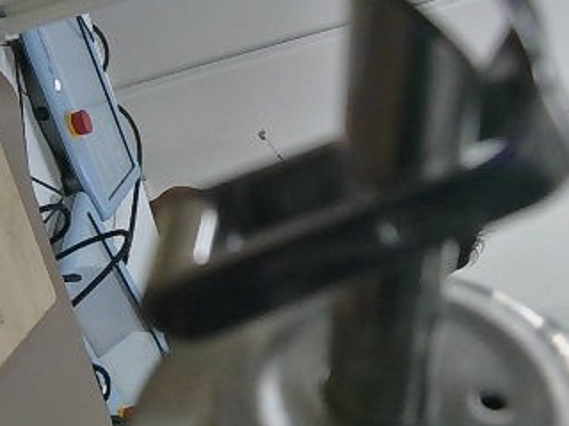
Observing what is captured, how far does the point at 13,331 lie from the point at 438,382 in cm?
39.8

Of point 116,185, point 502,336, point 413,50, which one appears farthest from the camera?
point 116,185

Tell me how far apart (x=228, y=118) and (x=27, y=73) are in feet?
5.210

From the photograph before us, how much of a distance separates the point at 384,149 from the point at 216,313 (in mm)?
36

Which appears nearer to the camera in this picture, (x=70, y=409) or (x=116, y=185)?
(x=70, y=409)

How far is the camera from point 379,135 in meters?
0.120

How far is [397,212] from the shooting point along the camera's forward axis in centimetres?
12.1

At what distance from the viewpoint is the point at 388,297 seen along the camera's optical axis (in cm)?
12.9

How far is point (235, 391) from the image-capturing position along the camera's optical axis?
0.490 feet

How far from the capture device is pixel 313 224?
12.5cm

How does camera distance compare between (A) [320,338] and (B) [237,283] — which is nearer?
(B) [237,283]

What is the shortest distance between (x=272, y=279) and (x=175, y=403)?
47 mm

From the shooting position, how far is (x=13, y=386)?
1.663 ft

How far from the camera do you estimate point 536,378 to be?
151 millimetres

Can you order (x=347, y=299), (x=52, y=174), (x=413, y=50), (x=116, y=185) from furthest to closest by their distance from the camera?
1. (x=116, y=185)
2. (x=52, y=174)
3. (x=347, y=299)
4. (x=413, y=50)

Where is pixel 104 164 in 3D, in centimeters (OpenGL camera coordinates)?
(-23.0, 6.2, -104.0)

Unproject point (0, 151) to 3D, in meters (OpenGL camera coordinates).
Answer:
(-0.189, 0.041, -0.542)

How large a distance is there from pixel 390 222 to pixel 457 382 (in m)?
0.044

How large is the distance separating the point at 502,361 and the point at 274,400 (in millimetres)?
43

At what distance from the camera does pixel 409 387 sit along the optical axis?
0.138m

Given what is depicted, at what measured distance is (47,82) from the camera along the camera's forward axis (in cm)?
92.5

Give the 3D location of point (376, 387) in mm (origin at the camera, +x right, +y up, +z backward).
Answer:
(15, -29, -137)

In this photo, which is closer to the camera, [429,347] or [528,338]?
[429,347]
